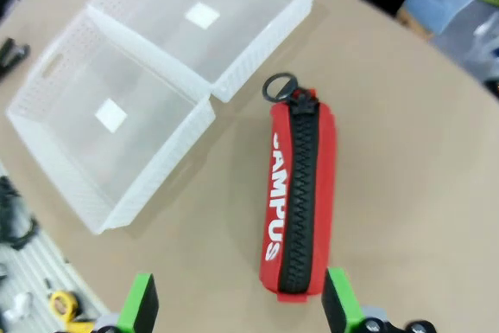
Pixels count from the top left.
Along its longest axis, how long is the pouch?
approximately 0.220 m
